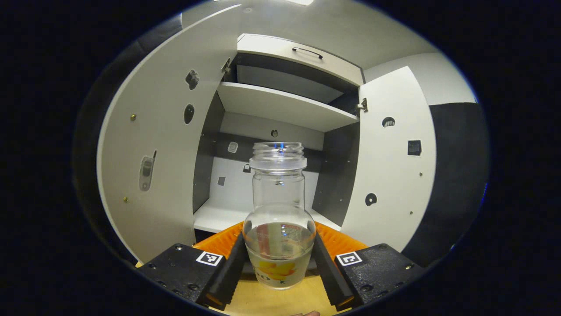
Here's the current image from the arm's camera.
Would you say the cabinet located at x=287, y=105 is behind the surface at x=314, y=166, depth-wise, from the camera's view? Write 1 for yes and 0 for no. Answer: 0
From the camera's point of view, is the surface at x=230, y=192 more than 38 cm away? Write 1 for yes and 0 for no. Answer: 1
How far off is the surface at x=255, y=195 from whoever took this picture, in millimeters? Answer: Looks like 105 mm.
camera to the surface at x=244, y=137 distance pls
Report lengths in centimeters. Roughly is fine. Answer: I'd say 57 cm.
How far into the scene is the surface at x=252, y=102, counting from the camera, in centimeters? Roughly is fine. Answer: Depth: 43 cm.
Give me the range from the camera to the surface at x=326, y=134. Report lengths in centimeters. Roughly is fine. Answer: About 63 cm from the camera.
